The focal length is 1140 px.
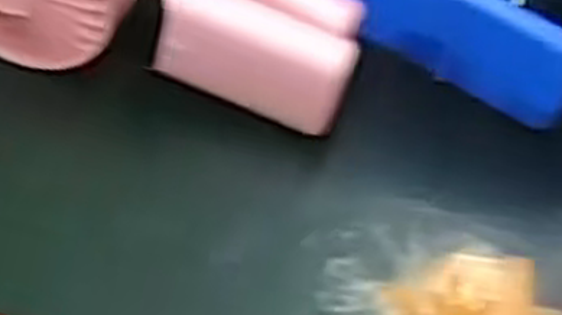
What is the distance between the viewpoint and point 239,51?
1.516 ft

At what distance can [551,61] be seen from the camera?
0.446 m

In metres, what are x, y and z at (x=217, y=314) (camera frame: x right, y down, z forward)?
(-0.024, 0.059, 0.435)

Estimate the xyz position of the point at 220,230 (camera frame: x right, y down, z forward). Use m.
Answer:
(-0.024, 0.028, 0.448)

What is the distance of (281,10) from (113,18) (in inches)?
2.74

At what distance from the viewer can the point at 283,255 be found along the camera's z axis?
44.3 cm

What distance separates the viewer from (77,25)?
0.473 m

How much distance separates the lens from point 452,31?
1.540 ft

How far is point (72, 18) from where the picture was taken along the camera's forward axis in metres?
0.471

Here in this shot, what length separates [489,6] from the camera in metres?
0.448

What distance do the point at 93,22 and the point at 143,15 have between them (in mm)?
33

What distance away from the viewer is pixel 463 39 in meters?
0.469

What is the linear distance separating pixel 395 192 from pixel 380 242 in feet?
0.086

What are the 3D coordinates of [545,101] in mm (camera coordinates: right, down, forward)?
(108, -23, 468)

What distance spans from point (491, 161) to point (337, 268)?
9.2 cm

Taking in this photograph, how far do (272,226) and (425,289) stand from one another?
64 millimetres

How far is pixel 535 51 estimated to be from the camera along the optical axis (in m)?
0.447

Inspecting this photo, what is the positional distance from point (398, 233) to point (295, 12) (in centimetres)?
10.0
